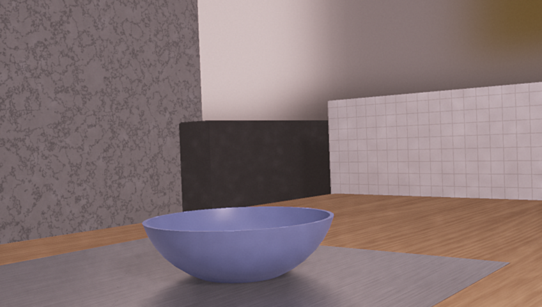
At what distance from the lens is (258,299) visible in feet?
1.43

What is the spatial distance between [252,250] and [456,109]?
73.2 cm

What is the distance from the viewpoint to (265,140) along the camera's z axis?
156.5 centimetres

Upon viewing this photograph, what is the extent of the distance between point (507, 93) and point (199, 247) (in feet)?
2.44

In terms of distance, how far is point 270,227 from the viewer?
0.58 metres

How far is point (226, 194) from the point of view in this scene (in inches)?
57.41

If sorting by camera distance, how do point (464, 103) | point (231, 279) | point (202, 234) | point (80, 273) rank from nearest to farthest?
1. point (202, 234)
2. point (231, 279)
3. point (80, 273)
4. point (464, 103)

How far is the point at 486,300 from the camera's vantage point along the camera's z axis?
0.41 meters

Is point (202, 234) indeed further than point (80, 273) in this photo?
No

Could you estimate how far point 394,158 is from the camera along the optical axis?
1.17 meters

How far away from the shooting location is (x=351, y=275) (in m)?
0.50

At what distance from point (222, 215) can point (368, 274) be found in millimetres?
161

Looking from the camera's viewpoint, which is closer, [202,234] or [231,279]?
[202,234]

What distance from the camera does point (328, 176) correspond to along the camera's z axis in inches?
69.43

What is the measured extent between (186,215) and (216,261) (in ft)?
0.42

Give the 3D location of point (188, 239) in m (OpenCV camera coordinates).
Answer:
(-0.060, 0.063, 0.451)

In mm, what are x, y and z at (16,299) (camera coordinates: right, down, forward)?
(-191, 109, 462)
